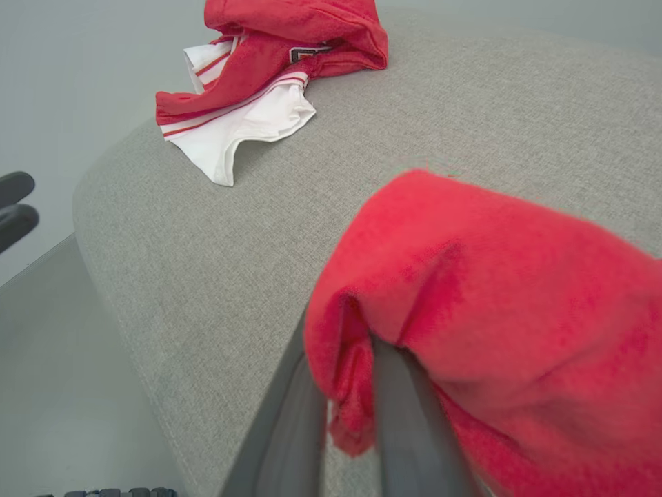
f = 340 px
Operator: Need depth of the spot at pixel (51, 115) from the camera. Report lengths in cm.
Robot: It's about 62 centimeters away.
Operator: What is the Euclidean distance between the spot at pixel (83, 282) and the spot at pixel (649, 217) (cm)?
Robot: The distance is about 84 centimeters.
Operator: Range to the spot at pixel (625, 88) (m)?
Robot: Looks like 0.23 meters.
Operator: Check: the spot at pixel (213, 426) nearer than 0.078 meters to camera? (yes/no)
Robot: no
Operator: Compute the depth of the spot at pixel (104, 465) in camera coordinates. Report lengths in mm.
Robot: 477 millimeters.
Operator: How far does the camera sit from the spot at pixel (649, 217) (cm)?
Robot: It's 17 centimeters away.
